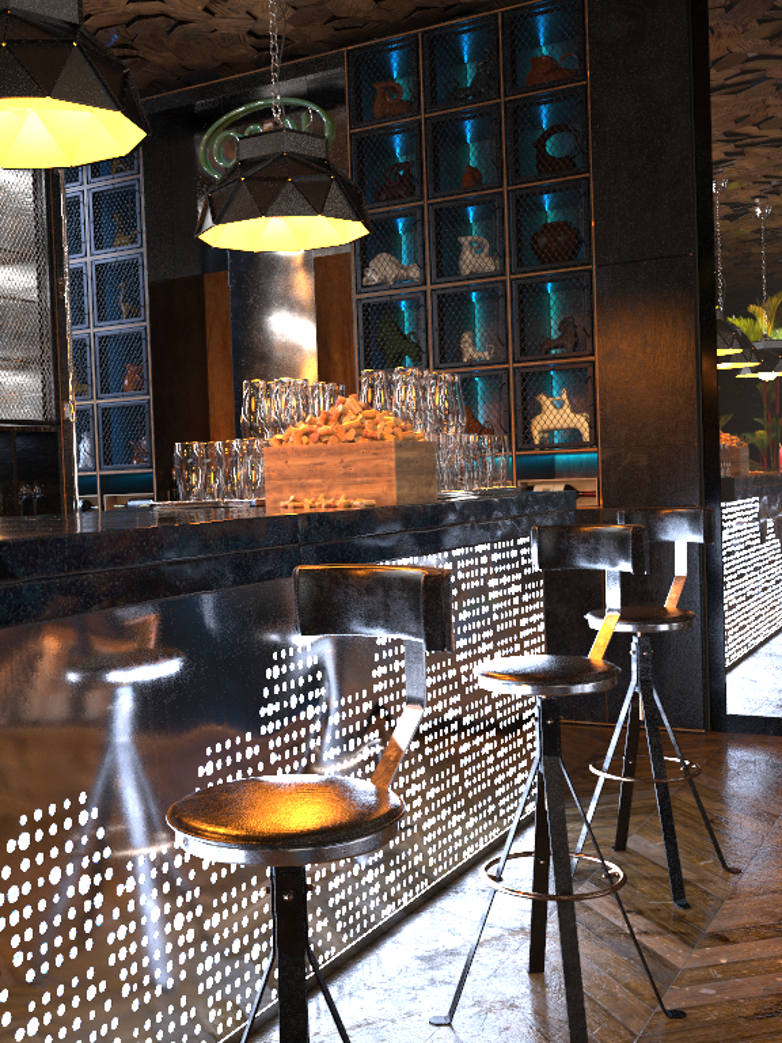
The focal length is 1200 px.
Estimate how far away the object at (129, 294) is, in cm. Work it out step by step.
Edge pixels: (131, 262), (134, 318)
True size ≈ 34.2 cm
Size in the image = sqrt((134 - 131)^2 + (318 - 262)^2) = 56 px
Distance = focal length * true size / size in the image = 1200 * 34.2 / 56 = 732.9 cm
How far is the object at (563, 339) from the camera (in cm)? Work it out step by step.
Edge pixels: (538, 340), (583, 340)
True size ≈ 22.4 cm
Size in the image = 583 - 538 = 45 px
Distance = focal length * true size / size in the image = 1200 * 22.4 / 45 = 597.3 cm
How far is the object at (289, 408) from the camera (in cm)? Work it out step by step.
Edge pixels: (283, 377), (283, 432)
True size ≈ 18.8 cm
Size in the image = 432 - 377 = 55 px
Distance = focal length * true size / size in the image = 1200 * 18.8 / 55 = 410.2 cm
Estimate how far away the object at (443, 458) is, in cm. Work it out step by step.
Edge pixels: (443, 432), (445, 492)
True size ≈ 19.3 cm
Size in the image = sqrt((445 - 443)^2 + (492 - 432)^2) = 60 px
Distance = focal length * true size / size in the image = 1200 * 19.3 / 60 = 386.0 cm
